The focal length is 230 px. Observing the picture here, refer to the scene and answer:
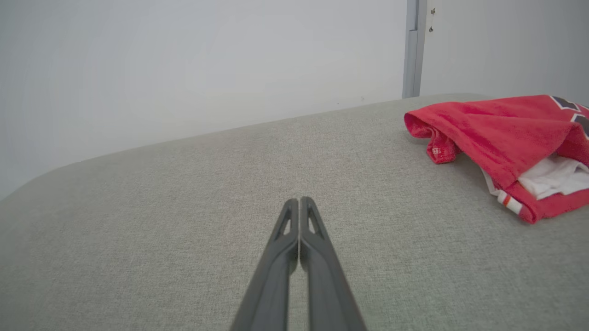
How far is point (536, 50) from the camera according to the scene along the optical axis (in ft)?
1.94

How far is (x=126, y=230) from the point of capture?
258 millimetres

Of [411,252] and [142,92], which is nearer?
[411,252]

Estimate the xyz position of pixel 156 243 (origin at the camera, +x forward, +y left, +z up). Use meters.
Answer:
(0.233, 0.142, -0.082)

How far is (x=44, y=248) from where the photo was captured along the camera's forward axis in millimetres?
265

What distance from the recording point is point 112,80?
0.58m

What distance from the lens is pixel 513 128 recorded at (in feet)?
0.66

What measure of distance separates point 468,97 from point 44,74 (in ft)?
3.32

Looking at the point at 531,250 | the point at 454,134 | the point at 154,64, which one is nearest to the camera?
the point at 531,250

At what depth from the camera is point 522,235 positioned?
16.9 cm

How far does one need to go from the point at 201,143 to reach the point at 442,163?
1.226 feet

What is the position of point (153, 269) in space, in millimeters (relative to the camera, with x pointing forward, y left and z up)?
(210, 132, -98)

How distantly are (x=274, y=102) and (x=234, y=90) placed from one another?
0.11 meters

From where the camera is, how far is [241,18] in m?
0.51

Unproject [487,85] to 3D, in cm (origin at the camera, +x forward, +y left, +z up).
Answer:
(64.1, -55.9, 23.0)

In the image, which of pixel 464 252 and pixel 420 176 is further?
pixel 420 176

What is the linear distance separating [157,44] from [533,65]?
3.300ft

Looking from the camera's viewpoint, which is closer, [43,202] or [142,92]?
[43,202]

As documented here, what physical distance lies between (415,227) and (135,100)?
72.4 centimetres

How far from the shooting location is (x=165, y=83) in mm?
593

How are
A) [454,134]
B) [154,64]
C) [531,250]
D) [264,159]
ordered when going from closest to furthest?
1. [531,250]
2. [454,134]
3. [264,159]
4. [154,64]

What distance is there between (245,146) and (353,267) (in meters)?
0.25

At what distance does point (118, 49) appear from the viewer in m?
0.54
